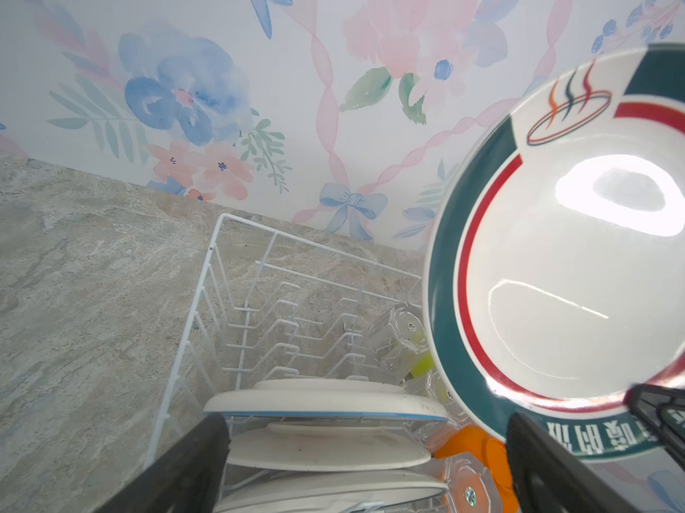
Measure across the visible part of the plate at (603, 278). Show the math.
Physical size: about 19.9 cm
Edge pixels: (604, 57), (604, 458)
Apparent size = 458 - 57 = 401 px
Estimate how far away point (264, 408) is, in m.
0.173
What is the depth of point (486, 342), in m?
0.166
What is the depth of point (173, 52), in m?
0.356
